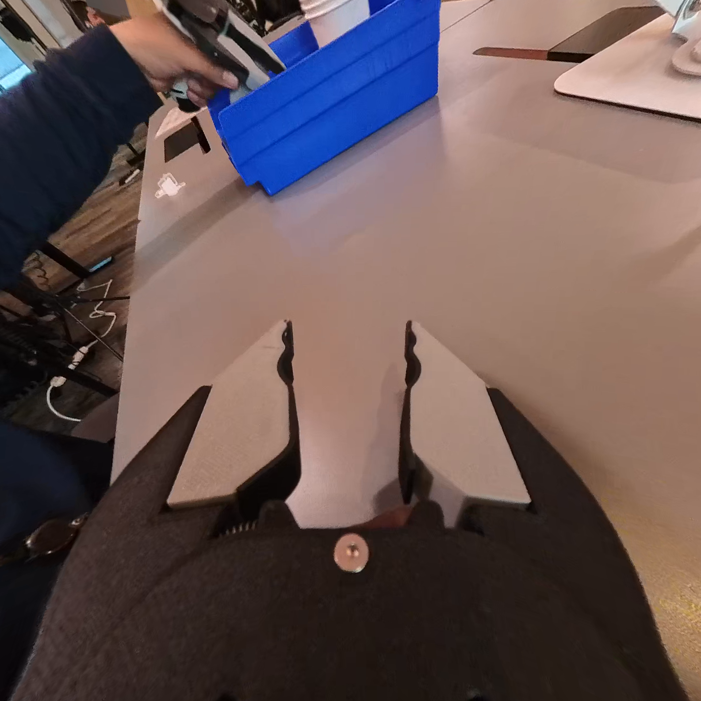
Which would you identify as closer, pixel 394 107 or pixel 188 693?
pixel 188 693

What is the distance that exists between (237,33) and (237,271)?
0.301 meters

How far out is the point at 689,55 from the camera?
249mm

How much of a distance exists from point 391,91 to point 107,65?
32.0 centimetres

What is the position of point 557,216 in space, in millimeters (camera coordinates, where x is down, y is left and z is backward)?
(-99, -153, -217)

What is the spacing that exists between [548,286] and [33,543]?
431 millimetres

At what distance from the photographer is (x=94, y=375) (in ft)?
5.619

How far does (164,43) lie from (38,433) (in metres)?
0.453

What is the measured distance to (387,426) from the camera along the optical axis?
176 millimetres

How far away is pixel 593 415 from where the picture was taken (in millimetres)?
144

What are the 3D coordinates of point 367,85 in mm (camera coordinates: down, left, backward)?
(-315, -20, -350)

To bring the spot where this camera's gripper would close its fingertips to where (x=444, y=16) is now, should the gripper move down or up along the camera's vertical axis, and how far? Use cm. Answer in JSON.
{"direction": "up", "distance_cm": 62.8}

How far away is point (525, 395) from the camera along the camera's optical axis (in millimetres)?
159

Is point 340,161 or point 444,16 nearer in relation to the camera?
point 340,161

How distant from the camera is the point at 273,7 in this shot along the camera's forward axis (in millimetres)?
4110

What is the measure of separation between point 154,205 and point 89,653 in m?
0.688

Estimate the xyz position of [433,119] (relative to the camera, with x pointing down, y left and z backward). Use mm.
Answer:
(-283, -102, -361)

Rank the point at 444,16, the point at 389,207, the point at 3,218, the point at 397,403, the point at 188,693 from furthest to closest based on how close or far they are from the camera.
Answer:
the point at 444,16, the point at 3,218, the point at 389,207, the point at 397,403, the point at 188,693

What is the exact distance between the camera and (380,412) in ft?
0.596

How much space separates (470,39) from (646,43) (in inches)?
10.65

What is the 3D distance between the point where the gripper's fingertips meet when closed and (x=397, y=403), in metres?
0.062

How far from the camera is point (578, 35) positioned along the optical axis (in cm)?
35.1

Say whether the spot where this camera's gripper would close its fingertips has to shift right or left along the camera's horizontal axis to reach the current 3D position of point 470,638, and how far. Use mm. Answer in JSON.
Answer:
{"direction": "right", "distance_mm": 17}

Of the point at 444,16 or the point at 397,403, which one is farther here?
the point at 444,16

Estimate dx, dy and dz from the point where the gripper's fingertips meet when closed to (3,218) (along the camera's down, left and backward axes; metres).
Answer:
(-0.128, 0.376, -0.166)

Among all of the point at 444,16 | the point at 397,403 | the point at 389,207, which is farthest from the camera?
the point at 444,16

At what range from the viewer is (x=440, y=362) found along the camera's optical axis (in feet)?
0.340
